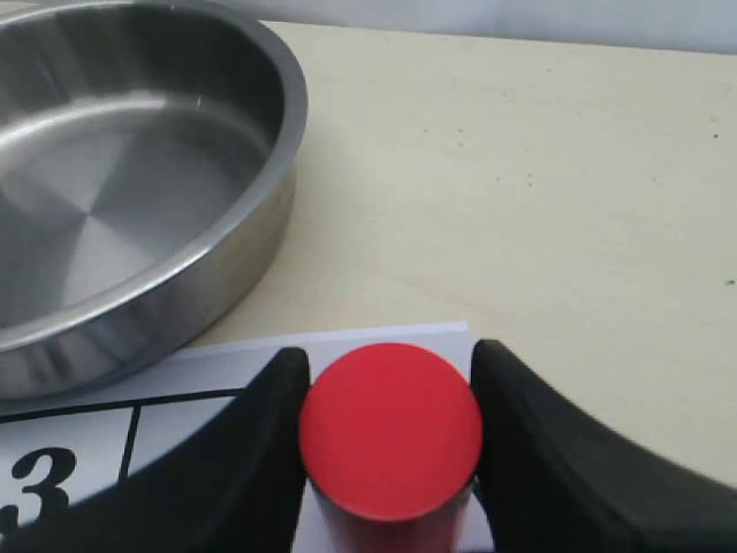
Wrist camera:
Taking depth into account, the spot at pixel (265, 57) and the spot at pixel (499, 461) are 16.6cm apart.
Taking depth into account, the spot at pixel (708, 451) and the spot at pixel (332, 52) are 23.7cm apart.
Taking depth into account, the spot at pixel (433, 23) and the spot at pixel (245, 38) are 12.2cm apart.
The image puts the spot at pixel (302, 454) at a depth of 9.9cm.
